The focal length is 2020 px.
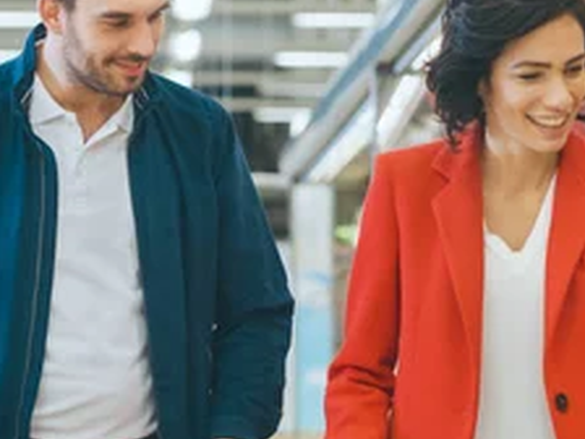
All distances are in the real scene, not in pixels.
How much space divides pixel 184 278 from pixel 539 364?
0.60 meters

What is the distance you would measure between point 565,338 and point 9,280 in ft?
2.55

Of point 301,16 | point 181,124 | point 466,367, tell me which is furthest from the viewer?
point 301,16

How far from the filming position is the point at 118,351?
2768 mm

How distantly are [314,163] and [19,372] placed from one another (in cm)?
769

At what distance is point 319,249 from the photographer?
36.1ft

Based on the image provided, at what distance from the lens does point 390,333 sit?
2582 millimetres

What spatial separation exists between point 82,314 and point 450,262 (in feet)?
1.88

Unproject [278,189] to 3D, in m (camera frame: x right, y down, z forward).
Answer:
(-0.16, -0.34, 22.93)

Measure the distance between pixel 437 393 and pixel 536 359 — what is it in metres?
0.13

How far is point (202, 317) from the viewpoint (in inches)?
113

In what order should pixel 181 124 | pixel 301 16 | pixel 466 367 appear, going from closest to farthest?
pixel 466 367
pixel 181 124
pixel 301 16

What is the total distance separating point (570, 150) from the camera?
2.53 meters

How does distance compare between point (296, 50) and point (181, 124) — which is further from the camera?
point (296, 50)

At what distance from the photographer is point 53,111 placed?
2.81m

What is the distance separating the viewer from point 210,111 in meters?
2.98

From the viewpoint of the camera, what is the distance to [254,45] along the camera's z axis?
20.0 meters

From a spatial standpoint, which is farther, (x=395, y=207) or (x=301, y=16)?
(x=301, y=16)

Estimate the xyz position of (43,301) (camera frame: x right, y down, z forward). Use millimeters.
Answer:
(-335, 111, 2739)

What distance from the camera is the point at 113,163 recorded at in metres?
2.82

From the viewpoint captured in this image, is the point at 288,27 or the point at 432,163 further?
the point at 288,27

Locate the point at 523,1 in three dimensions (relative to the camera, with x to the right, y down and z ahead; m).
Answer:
(0.28, -0.27, 2.46)

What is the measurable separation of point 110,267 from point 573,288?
2.24ft
